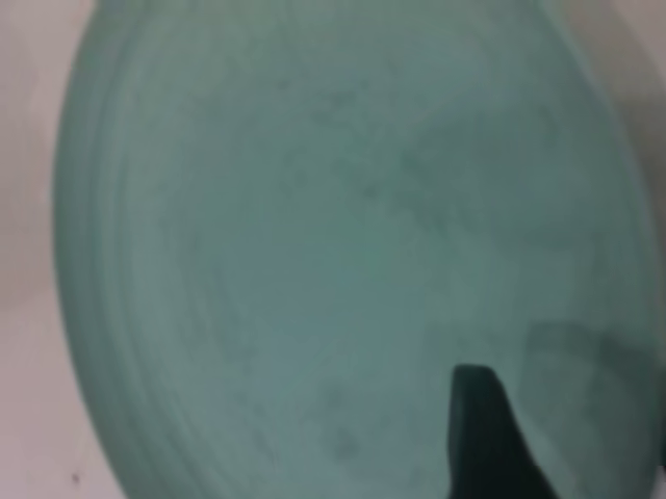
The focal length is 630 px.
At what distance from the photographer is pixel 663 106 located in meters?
0.121

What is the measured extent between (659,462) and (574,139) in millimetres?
67

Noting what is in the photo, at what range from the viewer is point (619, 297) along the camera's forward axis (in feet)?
0.432

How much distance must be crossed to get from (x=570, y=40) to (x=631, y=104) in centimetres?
1.8

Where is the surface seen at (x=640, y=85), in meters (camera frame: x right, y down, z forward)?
(0.061, -0.033, 0.124)

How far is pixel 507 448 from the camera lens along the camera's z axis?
94 millimetres

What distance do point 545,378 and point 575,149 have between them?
51mm

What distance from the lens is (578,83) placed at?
5.25 inches

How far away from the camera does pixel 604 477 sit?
5.31 inches

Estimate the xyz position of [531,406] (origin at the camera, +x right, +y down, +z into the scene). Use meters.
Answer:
(0.046, 0.035, 0.145)

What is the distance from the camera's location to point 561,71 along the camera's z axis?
0.136m

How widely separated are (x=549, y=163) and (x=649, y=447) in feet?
0.202

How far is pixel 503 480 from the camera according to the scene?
3.42 inches

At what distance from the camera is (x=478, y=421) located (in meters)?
0.102

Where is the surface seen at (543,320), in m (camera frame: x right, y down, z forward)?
(0.048, 0.015, 0.141)

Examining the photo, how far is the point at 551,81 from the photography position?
137 millimetres
